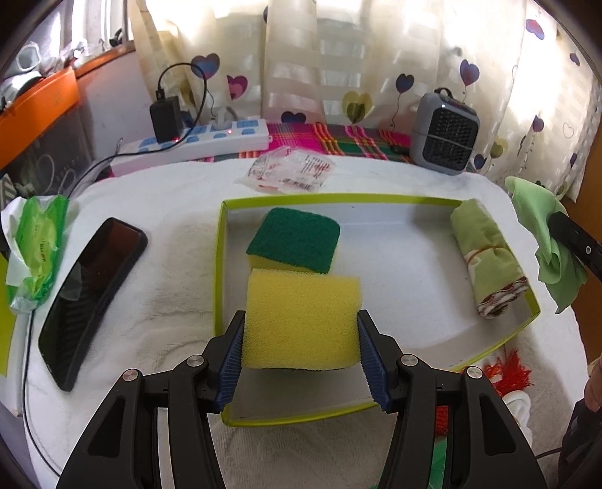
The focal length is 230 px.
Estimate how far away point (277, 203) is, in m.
0.174
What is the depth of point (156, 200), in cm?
20.7
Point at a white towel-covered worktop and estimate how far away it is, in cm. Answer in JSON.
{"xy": [169, 282], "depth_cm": 15.6}
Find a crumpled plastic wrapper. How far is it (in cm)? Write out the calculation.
Pixel: (290, 171)
Edges: (251, 166), (329, 175)
Apparent size = √((329 - 251)² + (175 - 166)²) = 79 px
Actual size ≈ 8.6 cm
Distance = focal length × actual size / apparent size = 230 × 8.6 / 79 = 25.0 cm
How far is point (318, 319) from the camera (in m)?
0.107
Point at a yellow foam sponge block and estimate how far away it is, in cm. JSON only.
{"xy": [301, 320], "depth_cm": 10.6}
